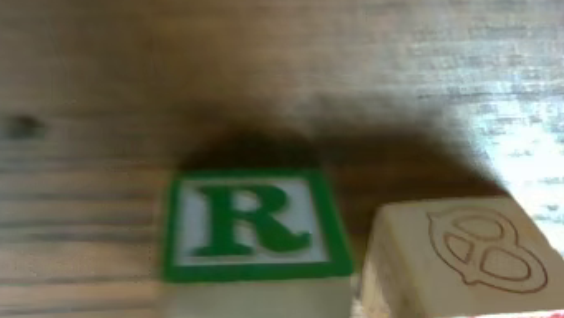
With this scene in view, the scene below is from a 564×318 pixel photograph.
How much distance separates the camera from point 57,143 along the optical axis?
0.093m

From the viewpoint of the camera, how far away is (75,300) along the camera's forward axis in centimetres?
11.4

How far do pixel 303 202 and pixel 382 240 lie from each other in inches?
0.88

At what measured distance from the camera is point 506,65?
0.317 feet

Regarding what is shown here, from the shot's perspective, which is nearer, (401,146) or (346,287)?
(346,287)

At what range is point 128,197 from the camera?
4.00 inches

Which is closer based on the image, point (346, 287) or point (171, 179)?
point (346, 287)

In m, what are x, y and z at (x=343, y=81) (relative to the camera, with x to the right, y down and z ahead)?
(0.011, -0.013, 0.094)

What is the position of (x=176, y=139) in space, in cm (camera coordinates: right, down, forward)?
(-1.9, -0.3, 9.6)

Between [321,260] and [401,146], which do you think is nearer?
[321,260]

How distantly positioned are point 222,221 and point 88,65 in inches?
1.33

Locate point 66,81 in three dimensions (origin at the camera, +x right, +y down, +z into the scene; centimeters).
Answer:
(-3.6, -1.3, 8.8)

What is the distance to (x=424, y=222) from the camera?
103 mm

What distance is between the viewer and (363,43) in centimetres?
9.1

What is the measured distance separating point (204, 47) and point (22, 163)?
0.131 feet

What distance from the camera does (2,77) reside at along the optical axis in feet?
0.282

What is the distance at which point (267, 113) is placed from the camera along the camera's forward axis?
0.314ft

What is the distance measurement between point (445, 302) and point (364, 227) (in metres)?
0.030

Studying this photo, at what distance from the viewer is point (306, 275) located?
77 mm

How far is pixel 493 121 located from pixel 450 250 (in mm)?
26
